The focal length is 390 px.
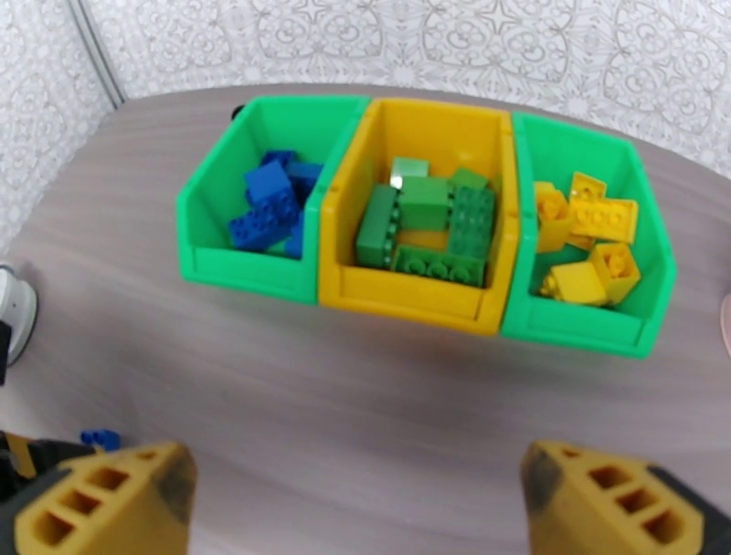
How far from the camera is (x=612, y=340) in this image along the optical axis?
0.688 feet

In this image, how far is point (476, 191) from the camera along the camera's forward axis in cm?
28.7

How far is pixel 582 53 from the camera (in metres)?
0.34

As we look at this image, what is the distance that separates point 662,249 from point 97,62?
2.954 feet

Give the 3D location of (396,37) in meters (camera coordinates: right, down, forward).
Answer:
(0.046, -0.317, 0.420)

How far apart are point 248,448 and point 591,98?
0.55 metres

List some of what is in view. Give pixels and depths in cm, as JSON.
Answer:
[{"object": "yellow bin", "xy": [410, 297], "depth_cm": 23.9}]

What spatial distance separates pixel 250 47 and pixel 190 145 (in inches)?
7.60

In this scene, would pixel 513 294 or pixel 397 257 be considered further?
pixel 397 257

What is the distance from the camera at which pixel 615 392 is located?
0.22 metres

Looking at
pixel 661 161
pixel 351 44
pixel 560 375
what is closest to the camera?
pixel 560 375

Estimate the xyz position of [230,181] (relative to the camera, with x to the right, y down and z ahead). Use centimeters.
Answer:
(-11.5, -8.7, 31.5)

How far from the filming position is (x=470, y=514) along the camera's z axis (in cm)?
19.6

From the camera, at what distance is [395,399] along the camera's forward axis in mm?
245

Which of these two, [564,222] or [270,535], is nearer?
[270,535]

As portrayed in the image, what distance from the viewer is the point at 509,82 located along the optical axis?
0.42 metres

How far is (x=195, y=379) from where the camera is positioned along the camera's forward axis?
0.872 feet

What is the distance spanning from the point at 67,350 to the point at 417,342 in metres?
0.34
